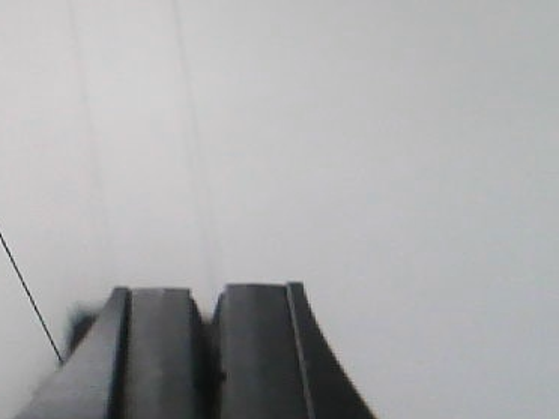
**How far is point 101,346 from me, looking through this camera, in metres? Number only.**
0.101

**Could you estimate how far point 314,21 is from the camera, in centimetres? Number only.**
167.7

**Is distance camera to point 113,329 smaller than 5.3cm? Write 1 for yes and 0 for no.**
0

